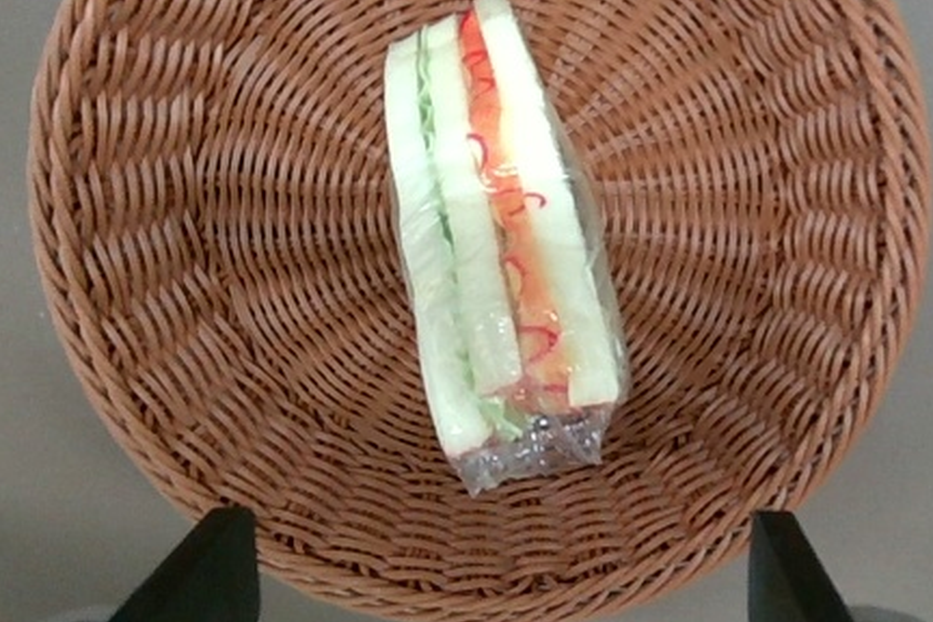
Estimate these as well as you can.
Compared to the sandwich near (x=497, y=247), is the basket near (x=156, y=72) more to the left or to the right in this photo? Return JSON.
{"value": "left"}
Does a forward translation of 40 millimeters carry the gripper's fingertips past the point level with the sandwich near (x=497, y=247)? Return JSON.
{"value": false}
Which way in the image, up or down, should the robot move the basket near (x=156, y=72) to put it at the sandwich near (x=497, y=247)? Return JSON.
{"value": "down"}
